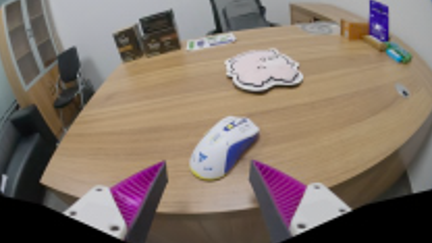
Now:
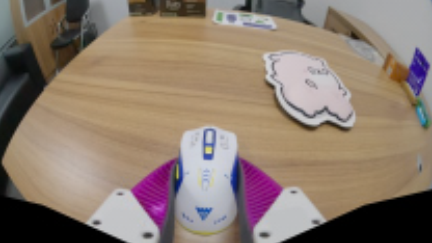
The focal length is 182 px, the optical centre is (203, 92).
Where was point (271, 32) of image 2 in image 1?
[232, 44]
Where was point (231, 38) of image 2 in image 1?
[201, 57]
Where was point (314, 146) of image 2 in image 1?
[266, 102]
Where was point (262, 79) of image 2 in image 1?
[224, 76]
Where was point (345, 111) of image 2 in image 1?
[291, 75]
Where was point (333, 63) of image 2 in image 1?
[285, 48]
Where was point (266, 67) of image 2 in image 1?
[227, 68]
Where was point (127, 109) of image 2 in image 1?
[139, 116]
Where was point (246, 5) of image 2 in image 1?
[216, 28]
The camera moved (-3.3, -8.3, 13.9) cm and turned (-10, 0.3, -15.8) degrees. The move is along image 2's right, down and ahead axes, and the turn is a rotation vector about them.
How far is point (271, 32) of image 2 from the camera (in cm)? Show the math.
In image 1: (232, 44)
Lens distortion: too large to triangulate
Depth ≈ 49.2 cm
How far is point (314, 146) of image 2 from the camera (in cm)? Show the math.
In image 1: (266, 102)
Lens distortion: too large to triangulate
Depth ≈ 21.3 cm
